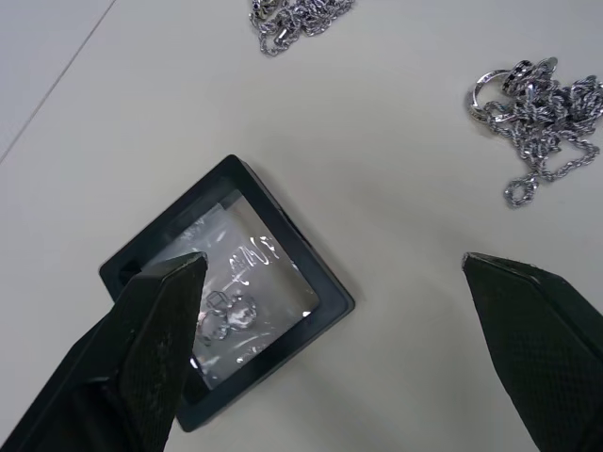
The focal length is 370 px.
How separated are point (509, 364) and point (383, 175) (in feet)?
0.253

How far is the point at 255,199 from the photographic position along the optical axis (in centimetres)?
12.9

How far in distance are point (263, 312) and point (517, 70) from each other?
0.398 feet

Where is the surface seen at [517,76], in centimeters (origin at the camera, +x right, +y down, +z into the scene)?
(7.3, -5.1, 12.5)

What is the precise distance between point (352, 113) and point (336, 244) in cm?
5.2

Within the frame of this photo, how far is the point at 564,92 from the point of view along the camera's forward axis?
0.122 metres

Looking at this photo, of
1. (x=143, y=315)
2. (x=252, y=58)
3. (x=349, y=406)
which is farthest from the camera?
(x=252, y=58)

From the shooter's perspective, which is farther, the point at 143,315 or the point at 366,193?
the point at 366,193

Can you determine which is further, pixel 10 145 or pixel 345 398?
pixel 10 145

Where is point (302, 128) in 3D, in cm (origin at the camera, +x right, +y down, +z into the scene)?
(0.0, -4.0, 15.1)

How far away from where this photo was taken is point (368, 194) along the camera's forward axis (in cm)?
13.7

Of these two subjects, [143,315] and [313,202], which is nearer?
[143,315]

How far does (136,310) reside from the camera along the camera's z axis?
0.065m

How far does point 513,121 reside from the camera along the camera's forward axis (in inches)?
5.01

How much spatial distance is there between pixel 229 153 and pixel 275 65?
1.70 inches

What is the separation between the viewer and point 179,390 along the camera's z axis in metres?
0.077

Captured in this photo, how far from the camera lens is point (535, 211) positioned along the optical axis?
0.402ft

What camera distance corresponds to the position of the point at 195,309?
9.2 cm

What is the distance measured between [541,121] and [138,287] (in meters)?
0.132

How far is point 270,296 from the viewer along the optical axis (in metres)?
0.134

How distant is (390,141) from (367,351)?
7.6cm

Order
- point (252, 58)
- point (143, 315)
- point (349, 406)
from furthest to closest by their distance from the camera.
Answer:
1. point (252, 58)
2. point (349, 406)
3. point (143, 315)

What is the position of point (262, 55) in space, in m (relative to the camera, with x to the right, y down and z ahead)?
(-0.018, -0.076, 0.163)
